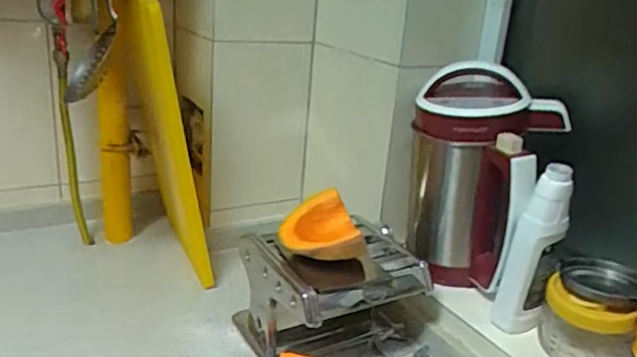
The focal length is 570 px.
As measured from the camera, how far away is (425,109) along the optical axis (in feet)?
2.492

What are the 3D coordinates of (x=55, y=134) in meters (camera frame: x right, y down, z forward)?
(-0.513, -0.085, 1.113)

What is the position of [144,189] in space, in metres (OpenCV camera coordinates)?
(-0.362, 0.022, 1.183)

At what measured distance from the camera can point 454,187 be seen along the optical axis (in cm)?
81.9

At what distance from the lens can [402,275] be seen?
0.742 m

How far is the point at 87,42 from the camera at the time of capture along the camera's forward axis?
0.918 m

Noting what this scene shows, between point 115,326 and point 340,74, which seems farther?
point 340,74

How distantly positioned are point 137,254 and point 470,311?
57.1 cm

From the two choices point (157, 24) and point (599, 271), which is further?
point (157, 24)

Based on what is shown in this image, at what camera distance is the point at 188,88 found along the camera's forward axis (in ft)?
3.683

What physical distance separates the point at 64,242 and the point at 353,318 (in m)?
0.590

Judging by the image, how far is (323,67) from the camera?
1061 millimetres

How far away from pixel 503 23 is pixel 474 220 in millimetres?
304

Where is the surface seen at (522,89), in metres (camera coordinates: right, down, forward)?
(0.268, -0.117, 0.747)

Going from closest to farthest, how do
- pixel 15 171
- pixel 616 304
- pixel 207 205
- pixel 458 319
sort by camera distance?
pixel 616 304 → pixel 458 319 → pixel 207 205 → pixel 15 171

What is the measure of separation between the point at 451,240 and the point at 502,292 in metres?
0.138

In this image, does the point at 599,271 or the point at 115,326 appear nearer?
the point at 599,271

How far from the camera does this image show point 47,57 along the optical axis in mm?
999

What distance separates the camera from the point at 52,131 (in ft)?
3.654

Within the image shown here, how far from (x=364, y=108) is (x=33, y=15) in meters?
0.635

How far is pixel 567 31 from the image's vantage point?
83.5 centimetres

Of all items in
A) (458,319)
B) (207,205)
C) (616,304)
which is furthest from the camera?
(207,205)

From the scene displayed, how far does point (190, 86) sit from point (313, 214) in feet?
1.578
